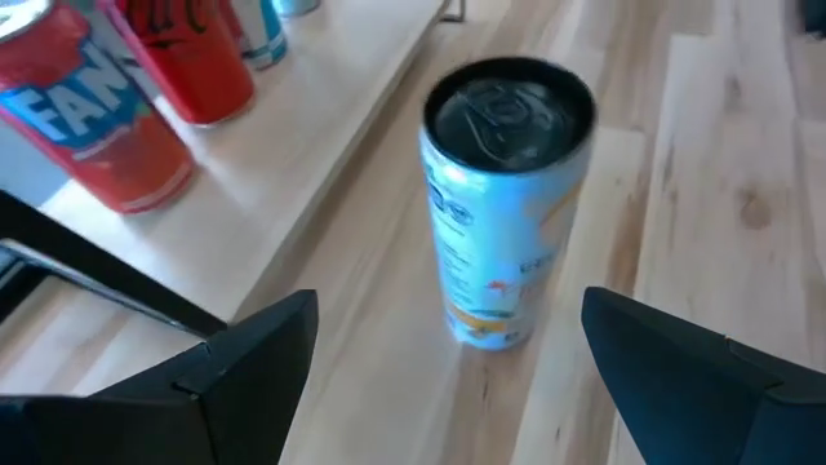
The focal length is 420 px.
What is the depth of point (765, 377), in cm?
6.1
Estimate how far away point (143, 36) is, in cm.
26.3
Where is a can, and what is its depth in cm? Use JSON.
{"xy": [75, 105], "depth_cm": 21.2}
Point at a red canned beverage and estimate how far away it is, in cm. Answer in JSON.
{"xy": [176, 34], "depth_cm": 26.6}
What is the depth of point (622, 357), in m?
0.090
